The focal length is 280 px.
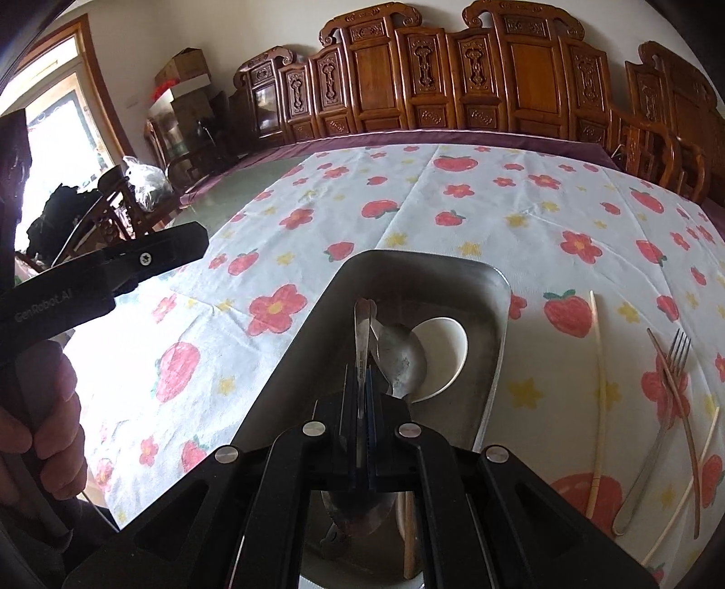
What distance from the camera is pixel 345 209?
383 millimetres

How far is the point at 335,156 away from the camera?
58.2 cm

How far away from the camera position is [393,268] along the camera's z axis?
0.214 m

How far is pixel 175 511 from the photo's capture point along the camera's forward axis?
0.138 ft

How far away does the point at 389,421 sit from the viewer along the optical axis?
8.6 cm

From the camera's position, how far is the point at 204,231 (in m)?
0.117

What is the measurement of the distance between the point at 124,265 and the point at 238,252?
1.059 feet

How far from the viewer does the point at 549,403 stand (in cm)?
15.0

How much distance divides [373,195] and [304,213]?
0.351 feet

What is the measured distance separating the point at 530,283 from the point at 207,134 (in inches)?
72.25

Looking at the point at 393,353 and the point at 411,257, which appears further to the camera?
the point at 411,257

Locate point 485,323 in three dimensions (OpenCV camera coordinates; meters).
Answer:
(0.096, 0.014, 0.199)

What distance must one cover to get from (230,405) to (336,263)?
0.180 meters

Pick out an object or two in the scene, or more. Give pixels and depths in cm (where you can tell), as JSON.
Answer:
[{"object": "metal spoon", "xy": [361, 331], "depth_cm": 13.6}, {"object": "fork", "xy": [650, 466]}, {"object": "white spoon", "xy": [447, 358], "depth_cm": 16.9}, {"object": "steel tray", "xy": [496, 290], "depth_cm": 17.3}]

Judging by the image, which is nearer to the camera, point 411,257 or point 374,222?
point 411,257

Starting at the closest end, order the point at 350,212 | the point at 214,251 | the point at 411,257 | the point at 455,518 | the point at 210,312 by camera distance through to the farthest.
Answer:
the point at 455,518, the point at 411,257, the point at 210,312, the point at 350,212, the point at 214,251

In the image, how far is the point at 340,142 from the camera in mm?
1079

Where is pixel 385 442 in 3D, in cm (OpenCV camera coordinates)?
(0.7, 4.1, 7.7)
